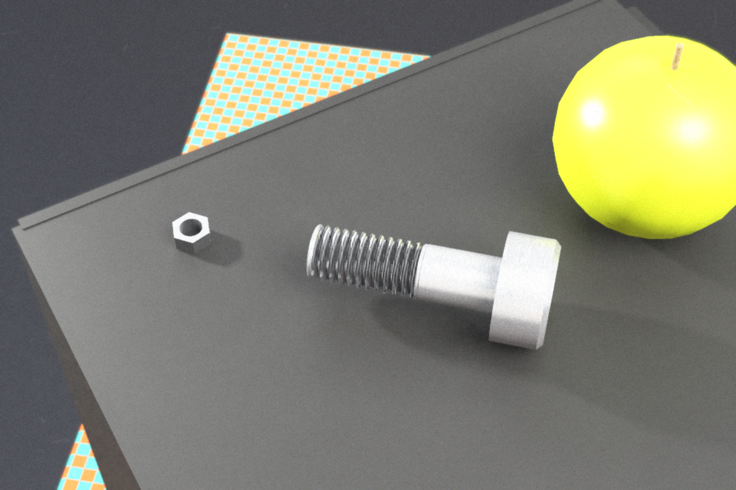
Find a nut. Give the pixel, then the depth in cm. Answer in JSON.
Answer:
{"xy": [189, 225], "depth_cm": 45.5}

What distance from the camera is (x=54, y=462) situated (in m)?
1.449

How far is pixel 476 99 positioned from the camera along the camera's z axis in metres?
0.501

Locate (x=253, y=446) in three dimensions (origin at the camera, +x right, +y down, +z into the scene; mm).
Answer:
(-37, 66, 400)

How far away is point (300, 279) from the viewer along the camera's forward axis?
0.443 metres

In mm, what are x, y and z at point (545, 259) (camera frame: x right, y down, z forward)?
(58, 5, 400)

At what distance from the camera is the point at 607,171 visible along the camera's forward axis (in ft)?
1.360

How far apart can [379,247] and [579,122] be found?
0.082m

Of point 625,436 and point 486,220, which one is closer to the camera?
point 625,436

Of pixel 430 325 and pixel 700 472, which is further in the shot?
pixel 430 325

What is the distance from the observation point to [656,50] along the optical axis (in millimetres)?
421

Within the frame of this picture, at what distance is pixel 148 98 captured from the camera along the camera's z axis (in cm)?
183.6

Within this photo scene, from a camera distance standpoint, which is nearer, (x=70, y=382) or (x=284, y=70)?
(x=70, y=382)

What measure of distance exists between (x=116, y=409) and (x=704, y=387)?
198 mm

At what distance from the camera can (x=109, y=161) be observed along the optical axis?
1.756m

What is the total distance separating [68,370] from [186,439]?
109mm

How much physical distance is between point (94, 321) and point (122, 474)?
0.194 ft

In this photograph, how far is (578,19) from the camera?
0.532m
